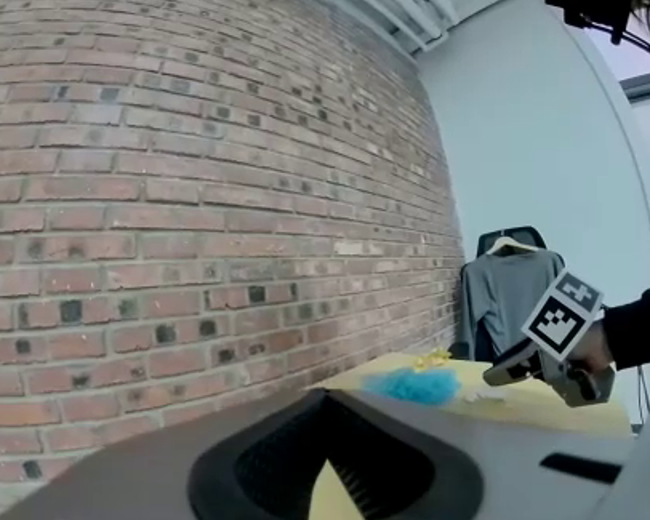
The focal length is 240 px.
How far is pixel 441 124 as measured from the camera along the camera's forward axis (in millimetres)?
1486

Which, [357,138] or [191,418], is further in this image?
[357,138]

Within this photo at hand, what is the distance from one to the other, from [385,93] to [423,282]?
965mm

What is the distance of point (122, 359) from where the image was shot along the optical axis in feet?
1.13

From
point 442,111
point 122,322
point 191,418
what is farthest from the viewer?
point 442,111

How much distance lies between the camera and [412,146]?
1164mm

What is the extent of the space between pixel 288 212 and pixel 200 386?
18.33 inches

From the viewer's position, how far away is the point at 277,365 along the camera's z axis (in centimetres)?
54.1

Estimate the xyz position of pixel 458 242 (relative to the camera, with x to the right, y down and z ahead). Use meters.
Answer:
(0.808, -0.113, 1.356)

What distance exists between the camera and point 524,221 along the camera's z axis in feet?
3.83

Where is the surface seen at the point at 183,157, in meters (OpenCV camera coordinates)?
(-0.313, -0.232, 0.473)

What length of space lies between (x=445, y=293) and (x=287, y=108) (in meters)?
1.08

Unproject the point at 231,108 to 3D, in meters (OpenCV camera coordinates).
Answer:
(-0.245, -0.406, 0.562)

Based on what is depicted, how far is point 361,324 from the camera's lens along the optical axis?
73.3 cm

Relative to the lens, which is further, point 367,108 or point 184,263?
point 367,108

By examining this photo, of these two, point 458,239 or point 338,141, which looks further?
point 458,239

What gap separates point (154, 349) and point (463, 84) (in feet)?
7.00

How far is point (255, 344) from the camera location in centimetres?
51.6

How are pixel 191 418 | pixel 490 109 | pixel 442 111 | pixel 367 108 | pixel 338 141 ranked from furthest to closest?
pixel 442 111 → pixel 490 109 → pixel 367 108 → pixel 338 141 → pixel 191 418

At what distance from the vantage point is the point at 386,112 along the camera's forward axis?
1.06 meters

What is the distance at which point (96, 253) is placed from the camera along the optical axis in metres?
0.34

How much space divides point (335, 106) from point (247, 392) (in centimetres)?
96.5

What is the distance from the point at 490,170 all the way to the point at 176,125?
1.61 metres
